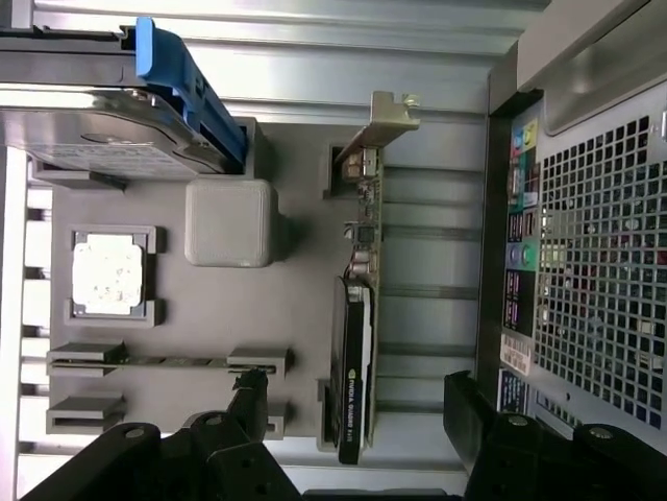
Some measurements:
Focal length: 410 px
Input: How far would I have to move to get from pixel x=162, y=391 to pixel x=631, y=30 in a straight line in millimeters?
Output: 317 millimeters
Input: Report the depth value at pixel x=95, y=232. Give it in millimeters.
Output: 260 millimeters
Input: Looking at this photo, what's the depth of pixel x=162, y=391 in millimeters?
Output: 274 millimeters
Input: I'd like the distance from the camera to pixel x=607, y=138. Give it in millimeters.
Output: 171 millimeters
